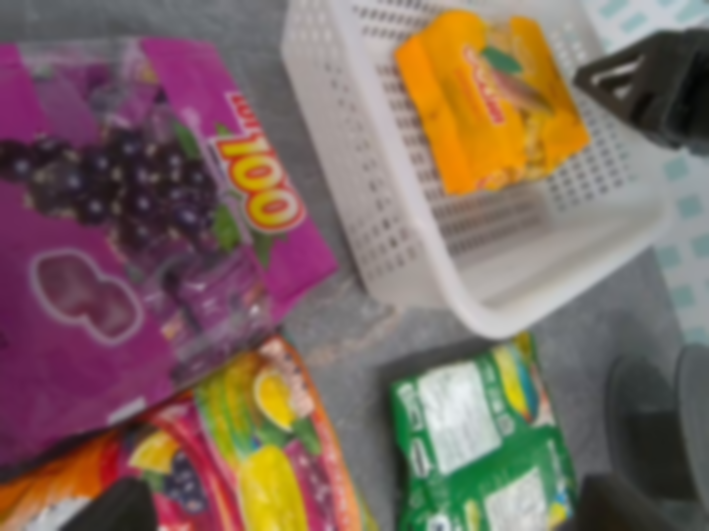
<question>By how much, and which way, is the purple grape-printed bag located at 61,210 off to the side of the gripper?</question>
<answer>left: 11.0 cm</answer>
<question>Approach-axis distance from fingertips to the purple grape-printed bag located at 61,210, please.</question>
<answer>9.1 cm</answer>
